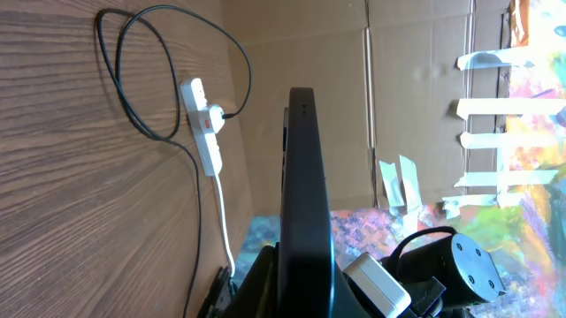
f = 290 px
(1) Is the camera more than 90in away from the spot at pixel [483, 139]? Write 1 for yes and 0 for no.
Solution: 0
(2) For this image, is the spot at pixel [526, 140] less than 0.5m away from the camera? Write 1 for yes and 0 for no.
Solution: 0
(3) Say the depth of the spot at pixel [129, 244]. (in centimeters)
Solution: The camera is 35.6cm from the spot at pixel [129, 244].
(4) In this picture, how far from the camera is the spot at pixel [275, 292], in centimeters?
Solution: Around 6.8cm.
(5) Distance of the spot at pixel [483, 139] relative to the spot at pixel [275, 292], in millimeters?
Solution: My estimate is 1105mm.
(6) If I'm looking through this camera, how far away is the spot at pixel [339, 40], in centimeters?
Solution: That's 89.6cm.
